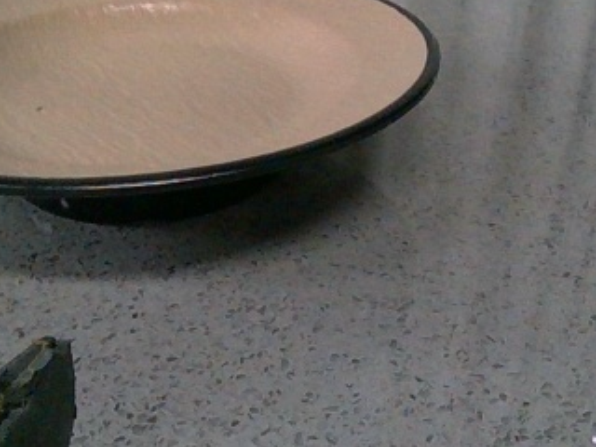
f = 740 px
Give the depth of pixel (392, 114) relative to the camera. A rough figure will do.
I'd say 24 centimeters.
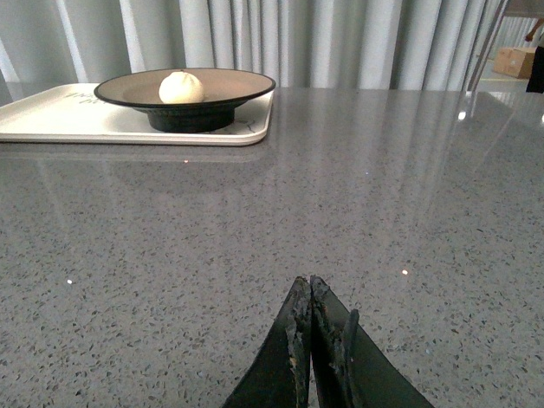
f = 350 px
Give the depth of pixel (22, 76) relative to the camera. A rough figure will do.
I'd say 71 centimeters.
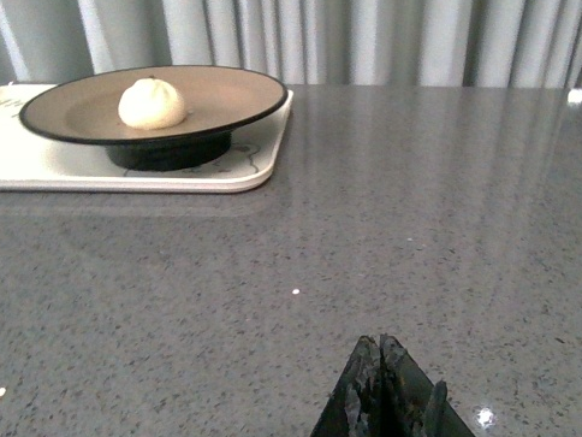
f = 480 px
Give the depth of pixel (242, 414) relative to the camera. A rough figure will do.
I'd say 20 centimeters.
